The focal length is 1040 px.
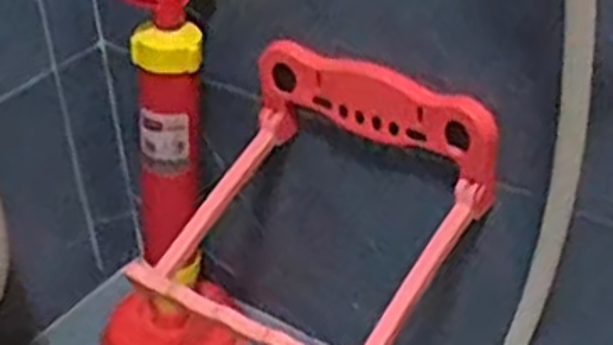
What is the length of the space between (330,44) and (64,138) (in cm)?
33.2

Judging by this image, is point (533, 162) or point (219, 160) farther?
point (219, 160)

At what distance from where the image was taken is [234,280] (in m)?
1.100

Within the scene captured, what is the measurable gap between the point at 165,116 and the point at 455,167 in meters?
0.265

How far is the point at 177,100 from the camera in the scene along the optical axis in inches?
36.24

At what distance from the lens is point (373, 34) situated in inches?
33.03

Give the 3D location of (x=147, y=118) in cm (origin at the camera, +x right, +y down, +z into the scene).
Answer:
(-14.1, -4.8, 93.4)

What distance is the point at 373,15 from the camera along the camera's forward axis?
32.44 inches

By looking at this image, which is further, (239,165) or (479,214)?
(239,165)

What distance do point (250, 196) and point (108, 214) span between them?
183 mm

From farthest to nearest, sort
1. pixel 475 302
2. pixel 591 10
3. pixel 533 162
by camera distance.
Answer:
pixel 475 302, pixel 533 162, pixel 591 10

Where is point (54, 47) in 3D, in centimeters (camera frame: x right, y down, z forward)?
(-24.5, -12.1, 102.9)

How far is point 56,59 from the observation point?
1.035 metres

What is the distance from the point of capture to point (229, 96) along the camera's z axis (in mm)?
988

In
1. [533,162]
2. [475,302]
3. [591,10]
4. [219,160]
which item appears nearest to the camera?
[591,10]

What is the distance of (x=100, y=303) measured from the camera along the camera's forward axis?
1.094 m

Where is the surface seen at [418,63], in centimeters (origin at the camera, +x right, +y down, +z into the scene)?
(8.9, -8.6, 82.2)

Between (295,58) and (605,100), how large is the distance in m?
0.272

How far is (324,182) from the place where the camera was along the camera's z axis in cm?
96.4

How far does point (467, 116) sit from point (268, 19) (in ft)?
0.708

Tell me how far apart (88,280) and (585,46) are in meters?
0.658

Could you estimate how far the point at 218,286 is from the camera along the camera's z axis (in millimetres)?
1110

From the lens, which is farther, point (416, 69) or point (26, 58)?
point (26, 58)
